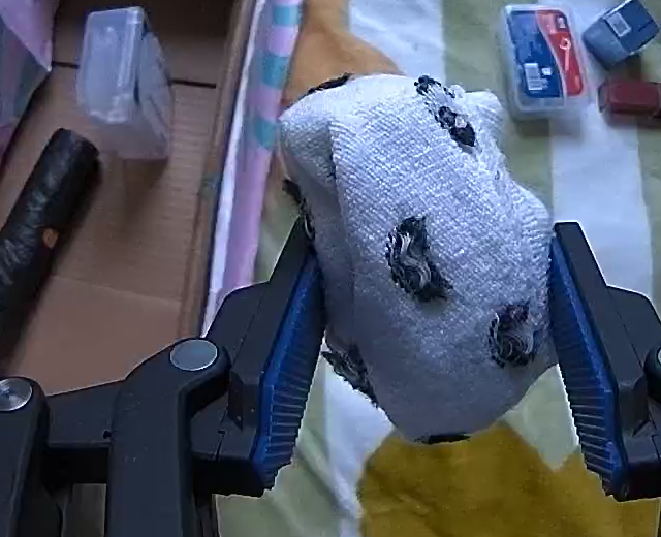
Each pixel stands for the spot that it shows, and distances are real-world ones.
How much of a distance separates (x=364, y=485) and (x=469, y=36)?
0.29m

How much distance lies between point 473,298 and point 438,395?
20 mm

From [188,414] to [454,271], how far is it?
0.05 meters

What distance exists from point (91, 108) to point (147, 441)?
0.27m

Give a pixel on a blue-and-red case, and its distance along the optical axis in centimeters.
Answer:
(542, 59), 37.3 centimeters

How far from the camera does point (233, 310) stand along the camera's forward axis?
0.10 m

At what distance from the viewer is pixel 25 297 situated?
33.7 cm

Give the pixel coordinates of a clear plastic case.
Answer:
(114,64)

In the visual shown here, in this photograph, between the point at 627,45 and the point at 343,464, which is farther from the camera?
the point at 627,45

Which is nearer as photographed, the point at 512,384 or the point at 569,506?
the point at 512,384

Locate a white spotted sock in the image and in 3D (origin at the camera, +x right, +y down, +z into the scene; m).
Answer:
(428, 229), at (0.016, -0.006, 0.104)

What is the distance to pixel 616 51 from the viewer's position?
0.38 metres

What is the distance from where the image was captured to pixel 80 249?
0.36 metres

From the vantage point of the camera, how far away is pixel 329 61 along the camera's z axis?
389mm

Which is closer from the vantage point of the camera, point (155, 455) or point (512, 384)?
point (155, 455)

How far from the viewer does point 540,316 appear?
0.11m

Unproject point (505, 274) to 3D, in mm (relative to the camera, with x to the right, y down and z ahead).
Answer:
(29, 2, 106)

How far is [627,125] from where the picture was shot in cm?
39.5

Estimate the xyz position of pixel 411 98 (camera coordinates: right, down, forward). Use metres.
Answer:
(0.014, -0.029, 0.106)

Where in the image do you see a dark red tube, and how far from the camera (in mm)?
(651, 98), 383 mm

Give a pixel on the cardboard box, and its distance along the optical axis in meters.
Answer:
(231, 87), 0.283 meters

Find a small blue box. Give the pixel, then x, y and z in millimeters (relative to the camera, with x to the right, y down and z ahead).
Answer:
(620, 28), at (193, -155, 371)

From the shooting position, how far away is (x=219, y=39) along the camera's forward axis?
38.5 cm
